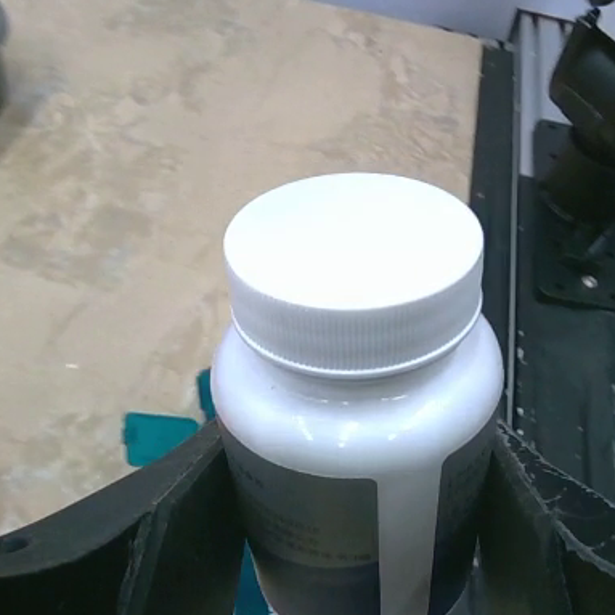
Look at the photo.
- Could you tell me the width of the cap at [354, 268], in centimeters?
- About 3.5cm
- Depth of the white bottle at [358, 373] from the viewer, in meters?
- About 0.086m
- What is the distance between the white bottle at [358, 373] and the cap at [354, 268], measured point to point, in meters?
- About 0.014m
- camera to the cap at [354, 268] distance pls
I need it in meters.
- About 0.087m
